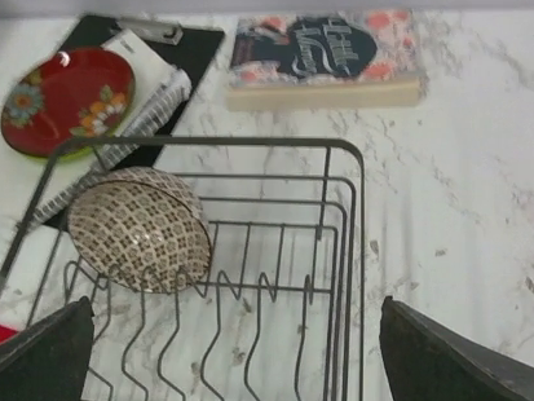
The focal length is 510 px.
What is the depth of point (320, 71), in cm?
52.1
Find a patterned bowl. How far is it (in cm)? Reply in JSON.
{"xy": [145, 238], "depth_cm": 39.0}
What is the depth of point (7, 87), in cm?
63.2
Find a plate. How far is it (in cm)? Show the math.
Pixel: (76, 93)
Edge pixels: (0, 126), (132, 72)
Apparent span = √((132 - 0)² + (126 - 72)²) = 143 px
Physical span ≈ 15.8 cm
Distance from the camera = focal length · physical span / apparent span = 510 · 15.8 / 143 = 56.3 cm
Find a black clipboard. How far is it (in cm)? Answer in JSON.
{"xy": [190, 54], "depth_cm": 60.6}
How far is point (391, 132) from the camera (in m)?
0.508
